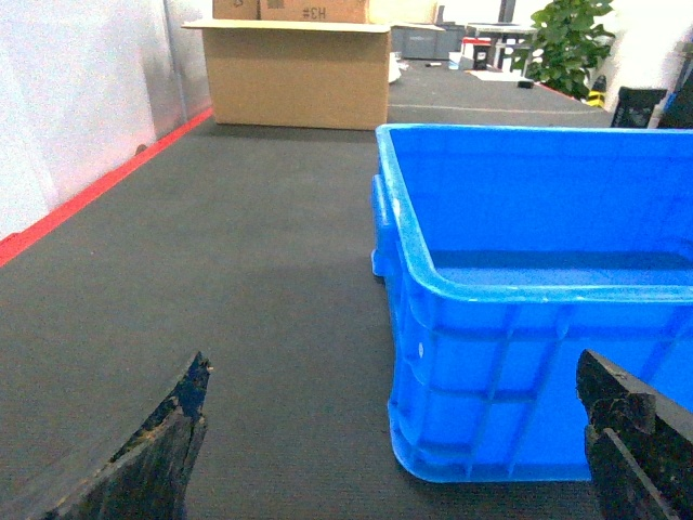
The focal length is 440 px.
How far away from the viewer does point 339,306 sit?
490 millimetres

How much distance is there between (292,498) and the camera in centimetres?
30.2

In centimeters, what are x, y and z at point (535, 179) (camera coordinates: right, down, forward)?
(21.2, -10.8, 52.3)

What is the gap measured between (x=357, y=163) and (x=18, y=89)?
1.901 feet

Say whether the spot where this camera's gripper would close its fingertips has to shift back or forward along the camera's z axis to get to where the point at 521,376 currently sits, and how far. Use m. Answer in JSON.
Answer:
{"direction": "forward", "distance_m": 0.158}

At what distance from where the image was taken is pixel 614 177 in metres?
0.524

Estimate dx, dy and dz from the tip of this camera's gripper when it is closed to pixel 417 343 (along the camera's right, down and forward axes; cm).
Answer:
(2.9, 2.3, 17.1)

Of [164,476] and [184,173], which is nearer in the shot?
[164,476]

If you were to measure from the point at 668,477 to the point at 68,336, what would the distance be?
0.500 metres

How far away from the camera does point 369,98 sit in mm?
1105

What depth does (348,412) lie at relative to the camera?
36.5 cm

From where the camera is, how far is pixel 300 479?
315 millimetres

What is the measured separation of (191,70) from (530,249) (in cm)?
111.1

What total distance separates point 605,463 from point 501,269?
0.464 meters

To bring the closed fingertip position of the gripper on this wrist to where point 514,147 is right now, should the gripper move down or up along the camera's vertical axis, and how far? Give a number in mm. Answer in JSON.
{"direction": "up", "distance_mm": 163}

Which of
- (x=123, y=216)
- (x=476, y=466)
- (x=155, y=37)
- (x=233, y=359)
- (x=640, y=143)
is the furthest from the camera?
(x=155, y=37)

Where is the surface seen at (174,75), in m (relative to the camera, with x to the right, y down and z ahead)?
(-0.475, -0.509, 1.145)

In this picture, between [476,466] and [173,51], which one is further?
[173,51]

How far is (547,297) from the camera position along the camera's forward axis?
8.83 inches

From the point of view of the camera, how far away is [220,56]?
107.8cm

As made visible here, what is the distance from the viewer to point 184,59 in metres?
1.202

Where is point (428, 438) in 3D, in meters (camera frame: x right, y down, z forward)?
(0.048, 0.114, 0.297)

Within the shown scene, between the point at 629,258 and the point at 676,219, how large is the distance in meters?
0.074

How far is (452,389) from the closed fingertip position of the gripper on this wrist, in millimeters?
181

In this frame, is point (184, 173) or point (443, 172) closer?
point (443, 172)

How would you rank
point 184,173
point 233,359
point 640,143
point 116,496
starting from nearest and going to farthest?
point 116,496, point 233,359, point 640,143, point 184,173

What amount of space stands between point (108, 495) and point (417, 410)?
243mm
